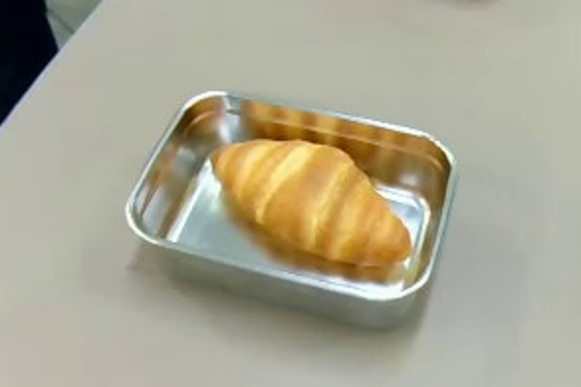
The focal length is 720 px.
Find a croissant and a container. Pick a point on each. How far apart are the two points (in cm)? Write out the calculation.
Croissant: pixel (302, 191), depth: about 43.6 cm
Container: pixel (179, 211), depth: about 47.4 cm
Offset in the image plane: about 8.5 cm
Depth offset = 47.4 - 43.6 = 3.8 cm
Total distance = sqrt(offset in the image plane^2 + depth offset^2) = sqrt(8.5^2 + 3.8^2) = 9.3 cm
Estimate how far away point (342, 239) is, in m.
0.437
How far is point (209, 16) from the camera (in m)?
0.597
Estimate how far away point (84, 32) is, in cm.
58.7
